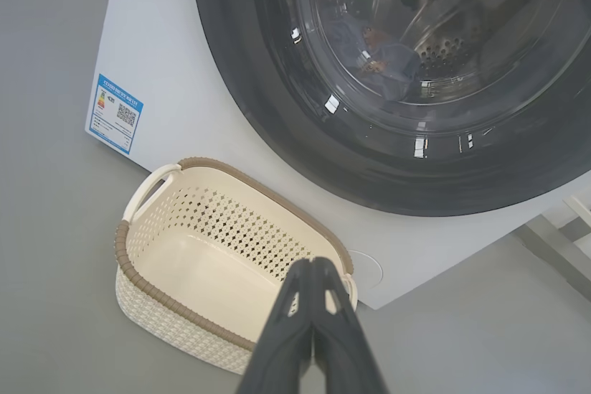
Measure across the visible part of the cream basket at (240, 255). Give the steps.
Actual span ≈ 23.1 cm
Opposite edges: (182, 350), (278, 196)
Span in the image = sqrt((278 - 182)^2 + (350 - 196)^2) = 181 px
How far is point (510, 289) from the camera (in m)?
1.06
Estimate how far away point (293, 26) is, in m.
0.36
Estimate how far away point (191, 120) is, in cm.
45.6
